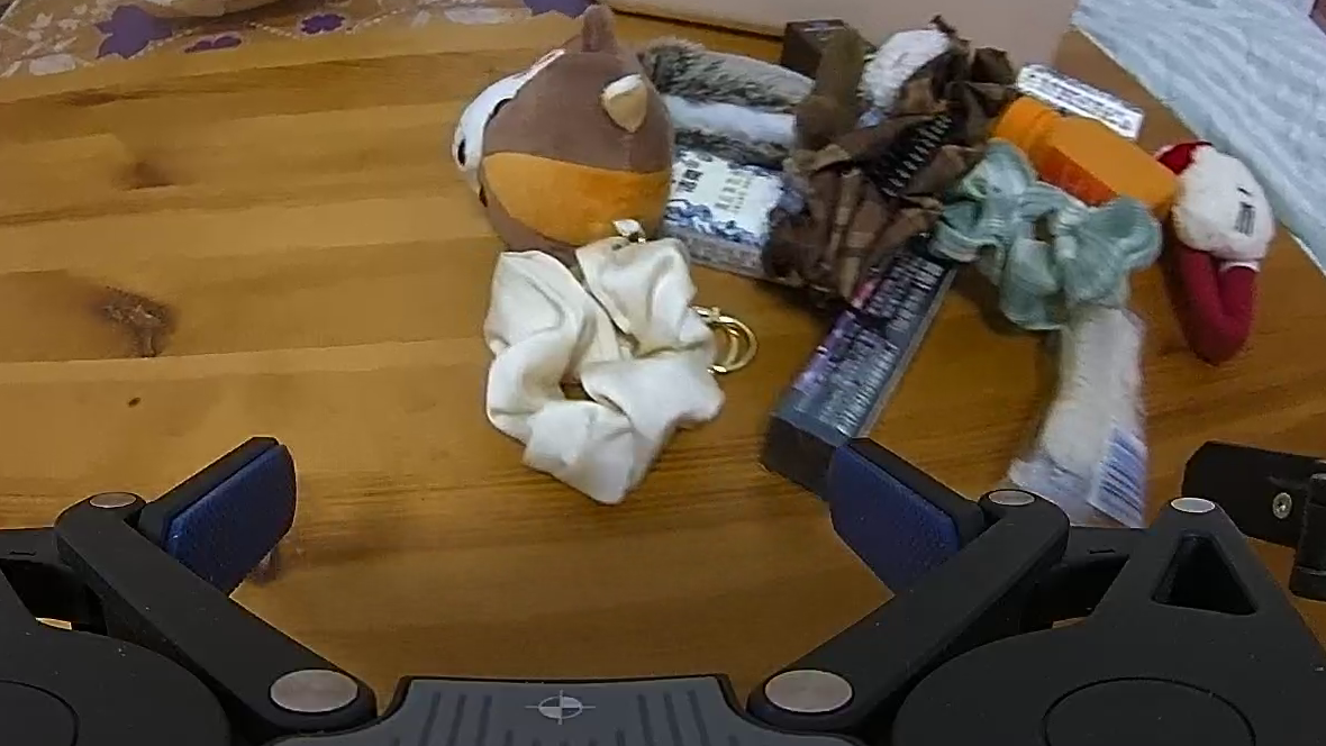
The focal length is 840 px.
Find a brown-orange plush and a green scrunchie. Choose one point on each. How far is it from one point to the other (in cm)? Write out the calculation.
Brown-orange plush: at (577, 153), depth ≈ 24.2 cm
Green scrunchie: at (1049, 232), depth ≈ 24.9 cm
Gap across the image ≈ 16.1 cm
Depth gap = 24.9 − 24.2 = 0.7 cm
Straight-line distance = √(gap across the image² + depth gap²) = √(16.1² + 0.7²) = 16.1 cm
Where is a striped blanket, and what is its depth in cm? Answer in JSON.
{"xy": [1273, 119], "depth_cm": 41.3}
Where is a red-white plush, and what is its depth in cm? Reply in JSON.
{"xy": [1223, 232], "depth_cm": 26.3}
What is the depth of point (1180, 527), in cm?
7.5
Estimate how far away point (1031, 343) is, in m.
0.266
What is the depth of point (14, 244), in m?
0.292
